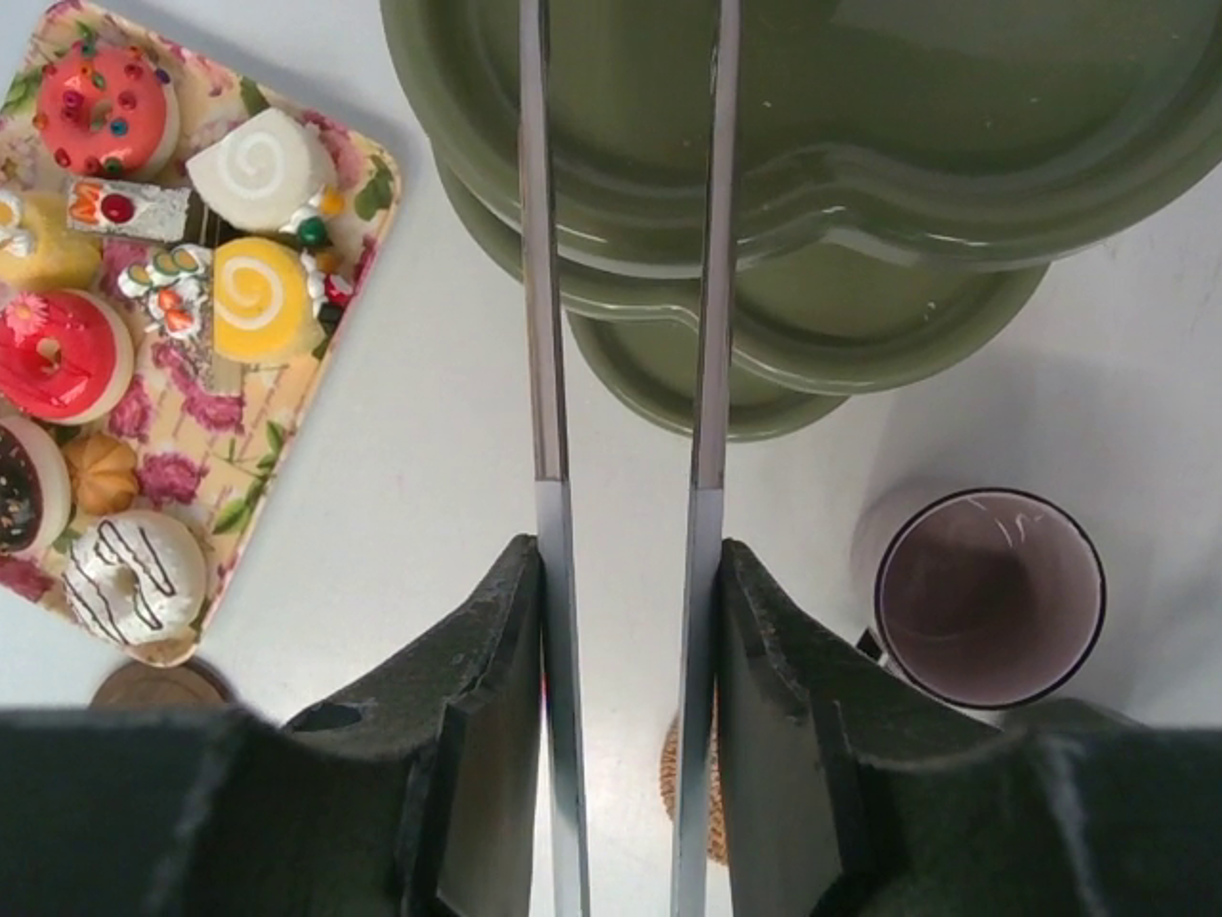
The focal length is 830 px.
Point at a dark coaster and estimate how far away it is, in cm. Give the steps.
Pixel: (140, 686)
Opposite edges: (99, 687), (223, 683)
Size in the image = √((223 - 99)² + (687 - 683)²) = 124 px
True size ≈ 6.9 cm
Distance from the camera = focal length × true size / size in the image = 830 × 6.9 / 124 = 46.2 cm
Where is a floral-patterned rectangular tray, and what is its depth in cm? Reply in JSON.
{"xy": [207, 438], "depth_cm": 43.3}
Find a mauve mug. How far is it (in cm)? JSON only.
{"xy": [978, 568], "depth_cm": 39.9}
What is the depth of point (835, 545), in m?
0.412
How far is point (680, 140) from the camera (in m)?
0.165
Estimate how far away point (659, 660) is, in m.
0.423
